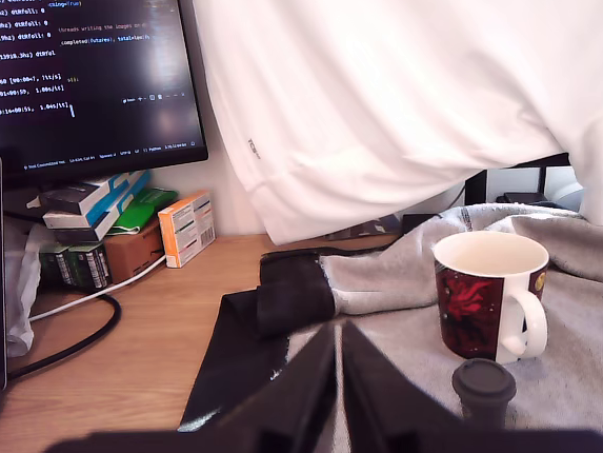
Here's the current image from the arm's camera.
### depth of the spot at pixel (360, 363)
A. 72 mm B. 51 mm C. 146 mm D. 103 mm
D

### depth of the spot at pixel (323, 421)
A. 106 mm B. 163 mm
A

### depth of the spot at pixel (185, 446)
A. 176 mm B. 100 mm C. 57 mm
C

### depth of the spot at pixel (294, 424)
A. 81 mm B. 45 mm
A

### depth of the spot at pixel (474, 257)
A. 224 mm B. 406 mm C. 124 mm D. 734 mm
B

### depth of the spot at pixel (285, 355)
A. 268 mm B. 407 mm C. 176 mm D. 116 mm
B

